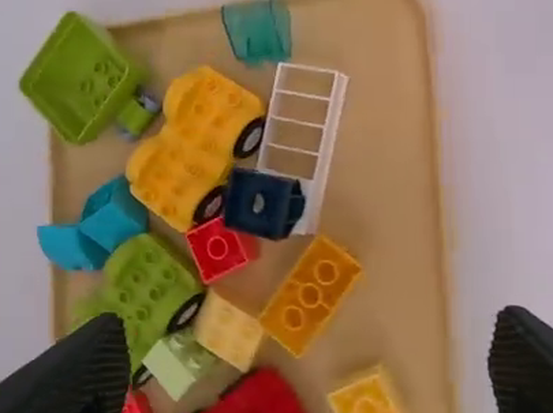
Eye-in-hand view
Q1. For the dark blue block at <265, 203> and the green bin, which is farther from the camera?
A1. the green bin

Q2. Need to know how long the orange-yellow brick is before moving on. Measure in meters. Round it.
A2. 0.07 m

Q3. The orange-yellow brick width? Measure in meters. Round it.
A3. 0.03 m

Q4. Judging by the image, how wide do you think the teal cup is? Measure in meters. Round it.
A4. 0.04 m

Q5. I'd like the distance from the camera to the wooden tray. Measure in meters. Round it.
A5. 0.31 m

